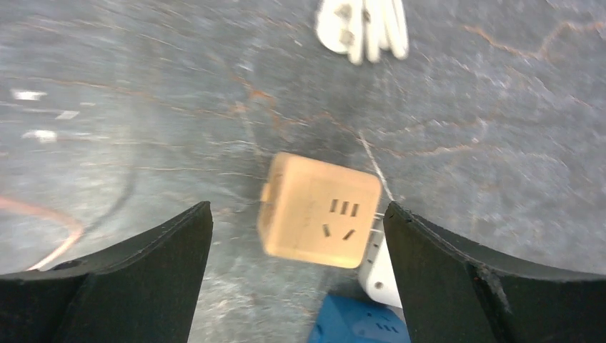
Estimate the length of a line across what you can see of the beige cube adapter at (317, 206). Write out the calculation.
Physical size ~ 5.5 cm
Edge pixels: (304, 261), (328, 164)
Apparent size = sqrt((328 - 304)**2 + (261 - 164)**2) = 100 px
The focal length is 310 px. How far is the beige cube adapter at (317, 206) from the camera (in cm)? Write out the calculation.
Distance = focal length * physical size / apparent size = 310 * 5.5 / 100 = 17.1 cm
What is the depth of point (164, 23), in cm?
19.2
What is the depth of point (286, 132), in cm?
21.7
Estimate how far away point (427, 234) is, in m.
0.101
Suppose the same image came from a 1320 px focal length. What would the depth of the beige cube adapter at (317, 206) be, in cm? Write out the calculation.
Distance = focal length * physical size / apparent size = 1320 * 5.5 / 100 = 72.6 cm
